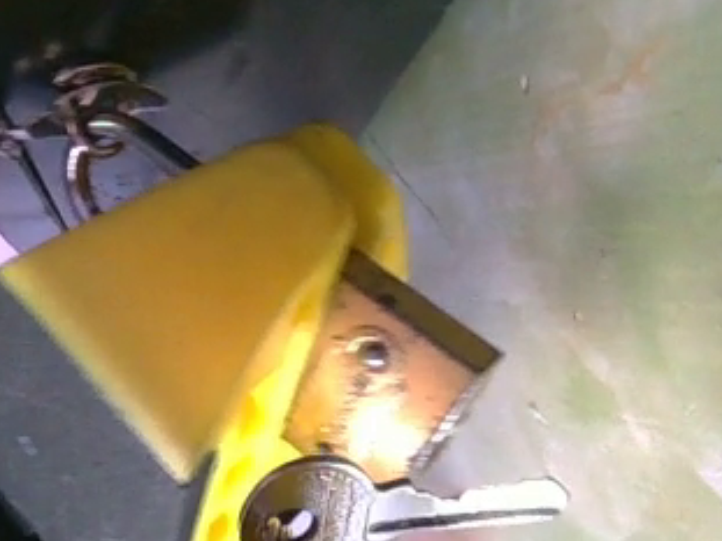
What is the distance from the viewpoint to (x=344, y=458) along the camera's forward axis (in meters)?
0.12

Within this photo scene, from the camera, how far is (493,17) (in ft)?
0.47

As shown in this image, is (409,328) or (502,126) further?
(502,126)

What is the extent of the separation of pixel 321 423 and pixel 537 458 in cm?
5.6

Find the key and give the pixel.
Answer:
(432, 507)

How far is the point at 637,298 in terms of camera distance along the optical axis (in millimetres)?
124

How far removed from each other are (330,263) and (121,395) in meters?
0.03

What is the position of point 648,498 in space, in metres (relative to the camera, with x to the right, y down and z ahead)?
(0.040, 0.032, 0.131)

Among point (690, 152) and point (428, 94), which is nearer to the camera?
point (690, 152)

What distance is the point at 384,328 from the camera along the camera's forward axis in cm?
11.3

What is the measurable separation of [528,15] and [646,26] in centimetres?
2.7

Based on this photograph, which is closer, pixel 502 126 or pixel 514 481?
pixel 502 126

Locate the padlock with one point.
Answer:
[398,384]

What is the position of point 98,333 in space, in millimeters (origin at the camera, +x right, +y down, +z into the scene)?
(-31, 7, 104)

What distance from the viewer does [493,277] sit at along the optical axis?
16.5 centimetres

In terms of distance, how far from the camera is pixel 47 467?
0.12 metres

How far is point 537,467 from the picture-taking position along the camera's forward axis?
0.16 meters

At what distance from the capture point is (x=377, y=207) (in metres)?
0.12

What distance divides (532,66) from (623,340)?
0.04 metres
